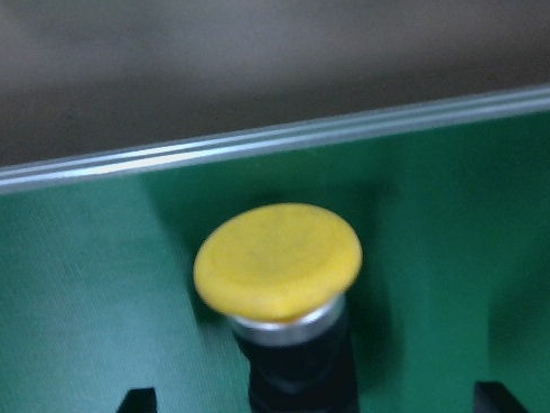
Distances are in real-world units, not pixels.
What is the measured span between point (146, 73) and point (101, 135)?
0.032 m

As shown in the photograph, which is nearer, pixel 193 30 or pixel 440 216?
pixel 440 216

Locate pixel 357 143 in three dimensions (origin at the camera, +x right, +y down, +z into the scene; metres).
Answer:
(0.022, -0.017, 0.140)

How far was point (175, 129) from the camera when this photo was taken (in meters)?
0.211

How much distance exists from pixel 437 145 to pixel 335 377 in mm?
68

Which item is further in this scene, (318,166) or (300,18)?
(300,18)

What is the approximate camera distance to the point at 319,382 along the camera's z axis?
13.8cm

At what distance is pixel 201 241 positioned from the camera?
152mm

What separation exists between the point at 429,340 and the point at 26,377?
13.0cm

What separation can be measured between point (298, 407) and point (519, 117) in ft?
0.316

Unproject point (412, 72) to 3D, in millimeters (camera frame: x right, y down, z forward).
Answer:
(53, -51, 199)

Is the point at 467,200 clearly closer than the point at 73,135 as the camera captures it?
Yes

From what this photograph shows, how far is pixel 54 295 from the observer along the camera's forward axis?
16.0 centimetres

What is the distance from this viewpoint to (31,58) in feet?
0.671

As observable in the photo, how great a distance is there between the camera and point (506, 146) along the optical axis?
13.9cm

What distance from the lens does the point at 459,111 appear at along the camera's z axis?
0.454ft

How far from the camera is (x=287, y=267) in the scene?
0.129 m

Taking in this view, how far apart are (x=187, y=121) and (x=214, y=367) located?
97mm

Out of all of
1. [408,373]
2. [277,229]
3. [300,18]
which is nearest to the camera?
[277,229]

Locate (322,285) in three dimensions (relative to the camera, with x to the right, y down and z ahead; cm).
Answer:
(1.1, 1.9, 12.7)

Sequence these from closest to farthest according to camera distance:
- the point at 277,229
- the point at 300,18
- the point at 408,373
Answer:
the point at 277,229 → the point at 408,373 → the point at 300,18

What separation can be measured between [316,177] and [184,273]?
0.049 meters

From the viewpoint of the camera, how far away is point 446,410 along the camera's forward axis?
6.60 inches
